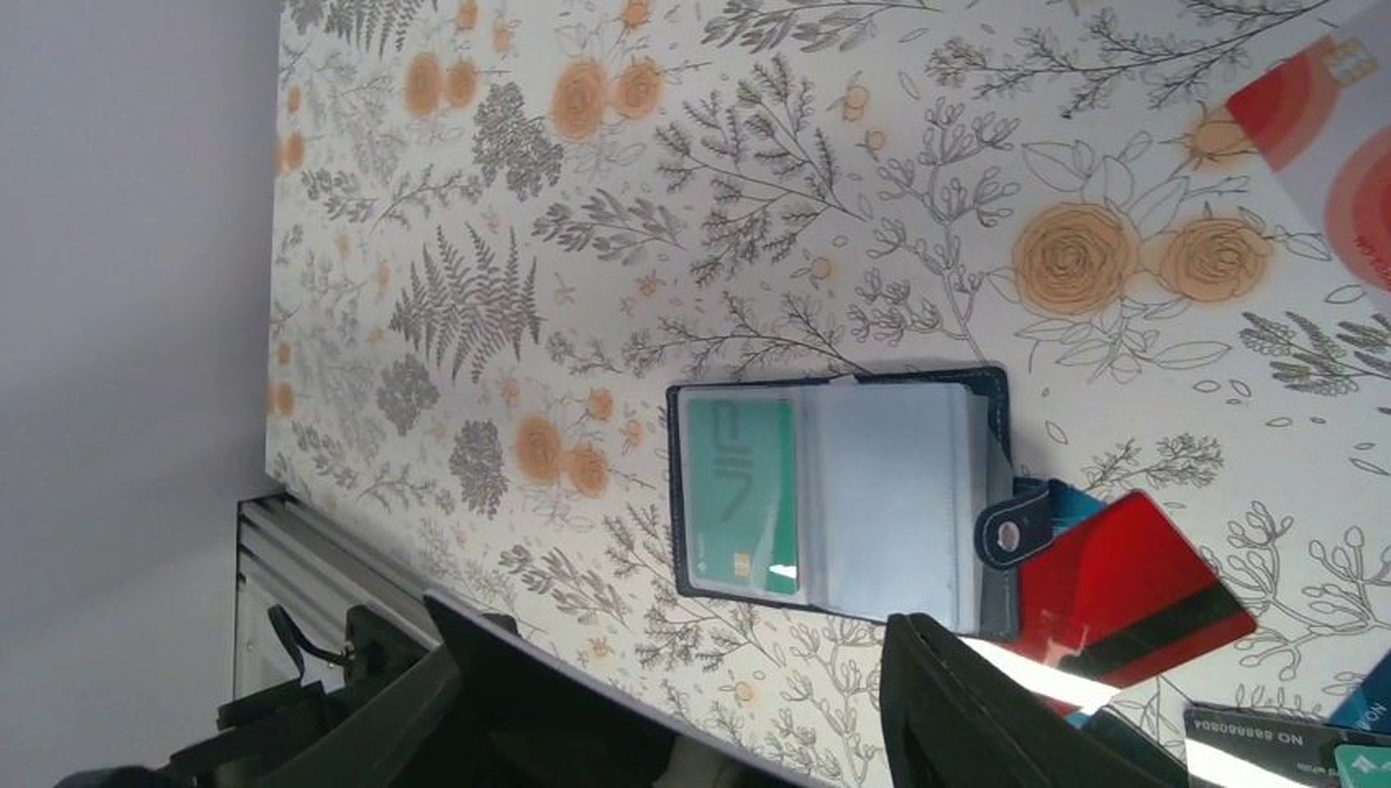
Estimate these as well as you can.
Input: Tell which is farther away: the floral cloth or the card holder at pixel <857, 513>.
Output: the floral cloth
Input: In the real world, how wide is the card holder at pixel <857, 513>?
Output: 9.9 centimeters
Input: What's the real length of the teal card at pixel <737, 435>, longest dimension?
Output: 8.6 centimeters
